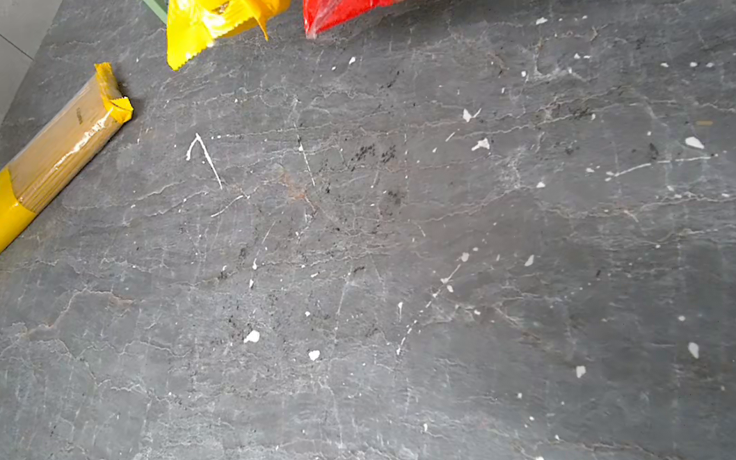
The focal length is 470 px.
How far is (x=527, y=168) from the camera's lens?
0.297m

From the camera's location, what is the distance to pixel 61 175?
45.6 cm

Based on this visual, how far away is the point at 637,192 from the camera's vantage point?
26.9 cm

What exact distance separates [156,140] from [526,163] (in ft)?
1.093

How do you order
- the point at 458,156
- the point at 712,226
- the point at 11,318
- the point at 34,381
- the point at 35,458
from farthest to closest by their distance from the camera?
the point at 11,318
the point at 34,381
the point at 35,458
the point at 458,156
the point at 712,226

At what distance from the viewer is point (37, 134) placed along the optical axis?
482 millimetres

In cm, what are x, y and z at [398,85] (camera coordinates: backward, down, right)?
(-35.7, -9.9, 2.0)

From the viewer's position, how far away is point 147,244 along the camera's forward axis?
395 millimetres

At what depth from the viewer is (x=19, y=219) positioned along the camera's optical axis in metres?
0.459

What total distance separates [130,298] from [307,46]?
25.1cm

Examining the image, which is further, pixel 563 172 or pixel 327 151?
pixel 327 151

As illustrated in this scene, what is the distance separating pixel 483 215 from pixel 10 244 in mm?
488

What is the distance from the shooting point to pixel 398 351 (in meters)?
0.283

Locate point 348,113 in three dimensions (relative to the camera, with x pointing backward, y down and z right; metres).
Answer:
(-0.365, -0.082, -0.017)

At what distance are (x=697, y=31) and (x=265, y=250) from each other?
0.974ft

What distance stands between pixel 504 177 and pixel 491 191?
0.011 m

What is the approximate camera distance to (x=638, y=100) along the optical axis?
0.288 meters

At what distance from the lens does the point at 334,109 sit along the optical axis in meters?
0.371

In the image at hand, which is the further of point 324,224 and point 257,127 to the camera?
point 257,127

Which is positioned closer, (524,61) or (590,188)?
(590,188)

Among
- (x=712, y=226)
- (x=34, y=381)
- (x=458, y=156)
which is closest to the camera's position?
(x=712, y=226)

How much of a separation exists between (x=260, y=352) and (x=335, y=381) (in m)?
0.061

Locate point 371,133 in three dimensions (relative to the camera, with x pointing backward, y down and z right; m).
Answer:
(-0.350, -0.065, 0.001)
